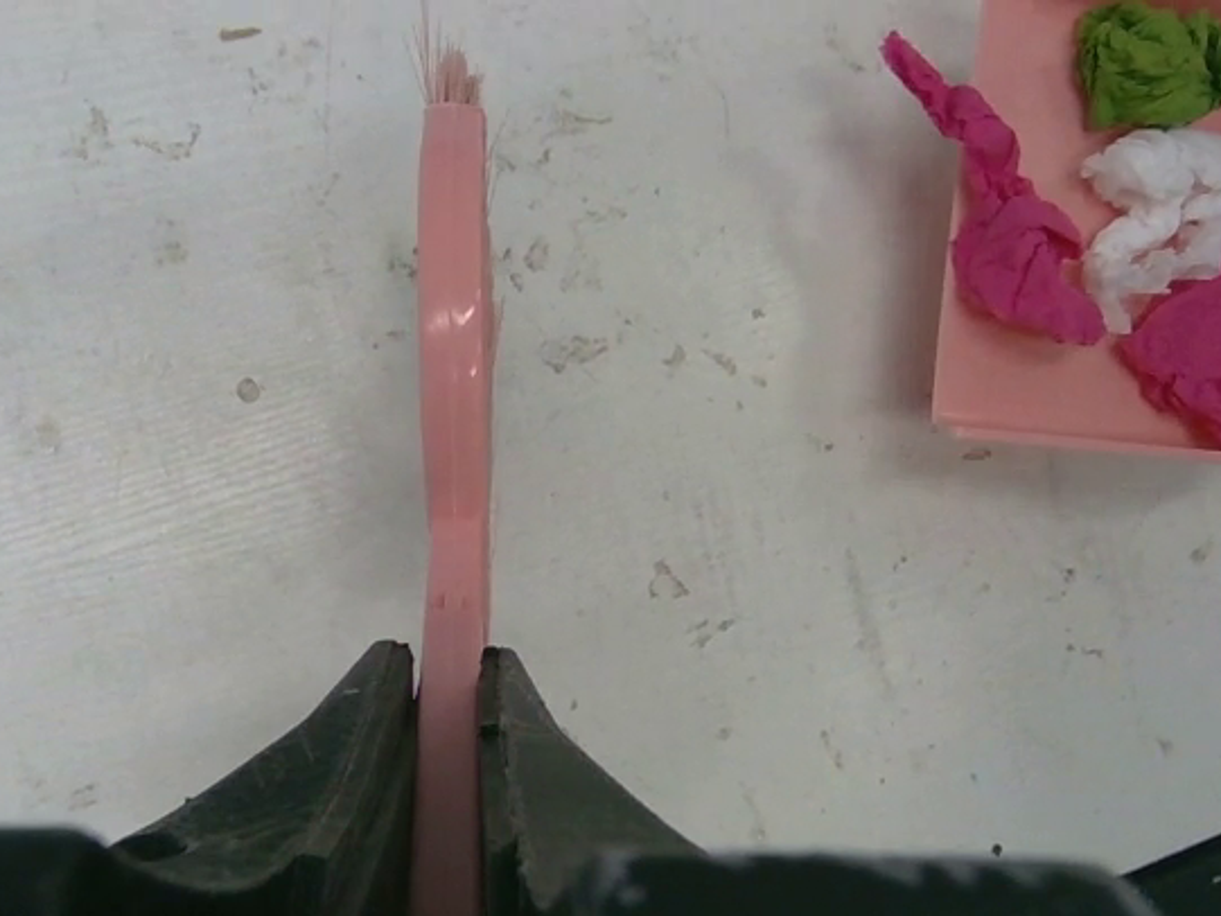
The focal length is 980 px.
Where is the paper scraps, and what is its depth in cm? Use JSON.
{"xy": [1165, 190], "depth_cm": 28.2}
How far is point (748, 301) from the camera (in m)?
0.32
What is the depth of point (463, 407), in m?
0.14
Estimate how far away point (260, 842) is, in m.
0.08
